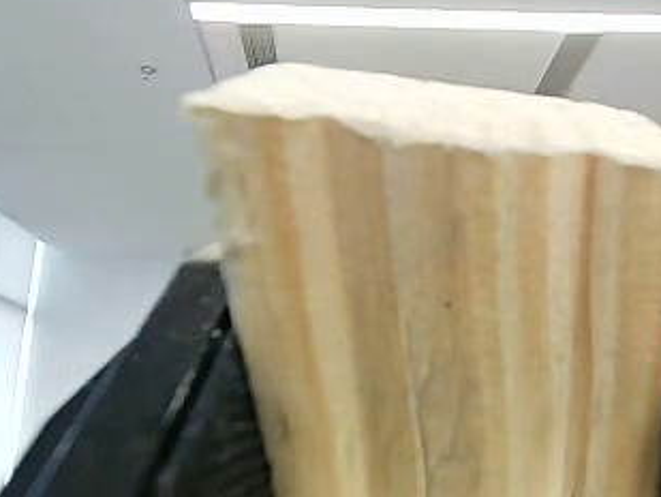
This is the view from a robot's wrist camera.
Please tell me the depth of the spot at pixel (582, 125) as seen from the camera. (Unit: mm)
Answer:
It's roughly 58 millimeters from the lens.
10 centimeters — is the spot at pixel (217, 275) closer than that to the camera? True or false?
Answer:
True.
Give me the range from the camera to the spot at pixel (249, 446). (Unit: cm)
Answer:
Around 6.5 centimeters.
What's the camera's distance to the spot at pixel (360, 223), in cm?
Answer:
Approximately 6.0 centimeters.
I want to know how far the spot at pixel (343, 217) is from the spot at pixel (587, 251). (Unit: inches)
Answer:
About 0.9 inches, straight-line.
